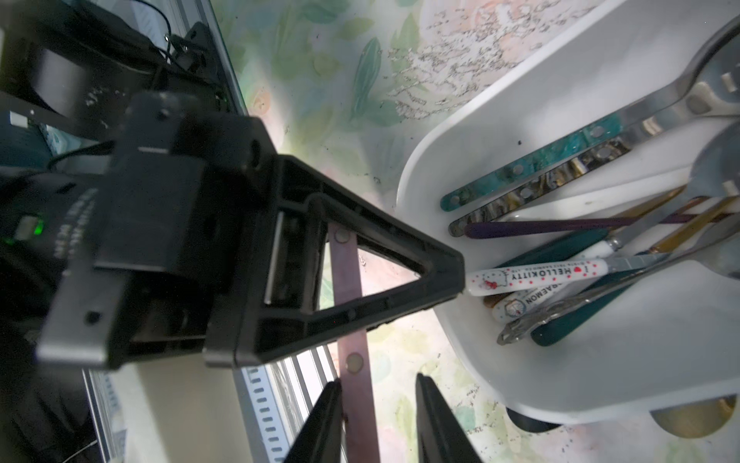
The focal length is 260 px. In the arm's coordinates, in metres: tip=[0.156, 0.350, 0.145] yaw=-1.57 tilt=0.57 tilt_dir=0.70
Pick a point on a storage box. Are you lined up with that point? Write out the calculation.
Storage box: at (601, 372)
Spot straight below the gripper: (374, 386)
Gap right in the picture ≈ 0.103 m
Gap up in the picture ≈ -0.025 m (as if seen from straight overhead; perspective puts the point's pixel above the landing spot)
Picture right, in the arm's axes = (cos(yaw), sin(yaw)) = (cos(-1.57), sin(-1.57)) = (0.001, -1.000)
Picture up, in the arm's axes = (-sin(yaw), cos(yaw)) = (1.000, 0.001)
Move = gap right × picture right + gap up × picture up = 0.103 × (0.001, -1.000) + (-0.025) × (1.000, 0.001) = (-0.025, -0.103) m
Goal = tip + move = (0.156, 0.350) + (-0.025, -0.103) = (0.131, 0.247) m
Distance to move = √((-0.025)² + (-0.103)²) = 0.106 m
Lined up (within 0.02 m)? 0.106 ≥ 0.02, so no
